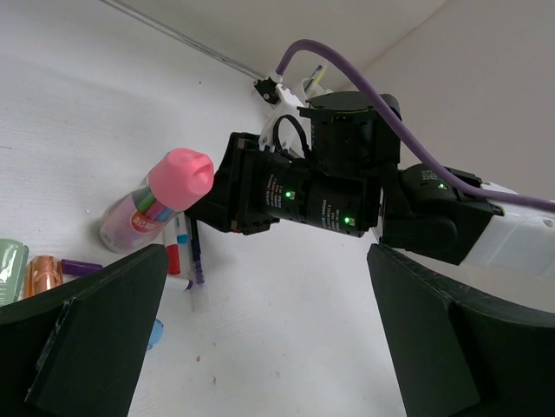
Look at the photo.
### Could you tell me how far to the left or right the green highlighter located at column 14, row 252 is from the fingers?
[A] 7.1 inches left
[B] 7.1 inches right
A

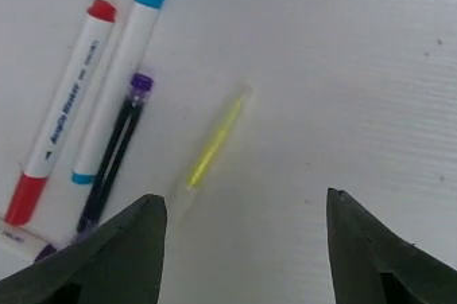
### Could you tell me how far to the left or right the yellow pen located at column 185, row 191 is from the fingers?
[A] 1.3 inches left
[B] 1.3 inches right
A

